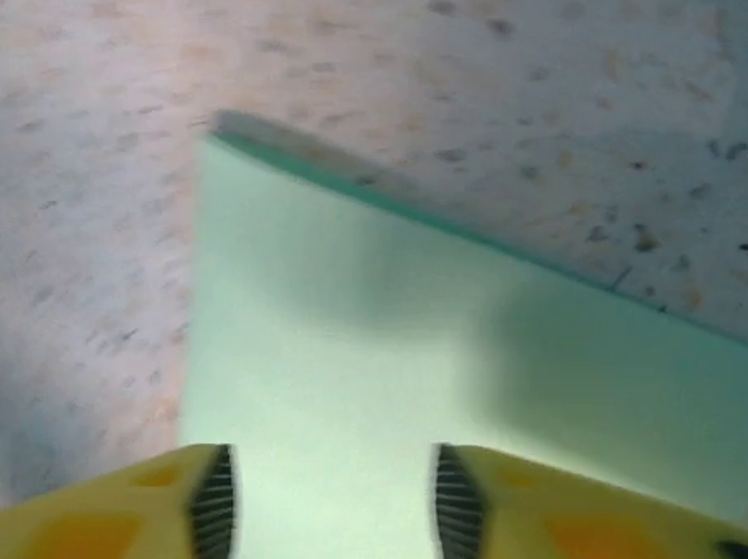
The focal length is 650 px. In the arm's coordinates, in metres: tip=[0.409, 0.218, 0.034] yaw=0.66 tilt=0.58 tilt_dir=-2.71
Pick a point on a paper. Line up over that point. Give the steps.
Paper: pixel (365, 335)
Going straight down, the gripper lands at: (404, 402)
Error right in the image ≈ -0.008 m
Error up in the image ≈ 0.011 m
Image right, in the arm's axes = (cos(yaw), sin(yaw)) = (cos(0.66), sin(0.66)) = (0.790, 0.613)
Image up, in the arm's axes = (-sin(yaw), cos(yaw)) = (-0.613, 0.790)
Move = error right × image right + error up × image up = -0.008 × (0.790, 0.613) + 0.011 × (-0.613, 0.790) = (-0.013, 0.004) m
Target = tip + move = (0.409, 0.218) + (-0.013, 0.004) = (0.396, 0.222) m
Length of the move = √((-0.013)² + 0.004²) = 0.014 m
Lined up to begin with (within 0.02 m)? 0.014 < 0.02, so yes
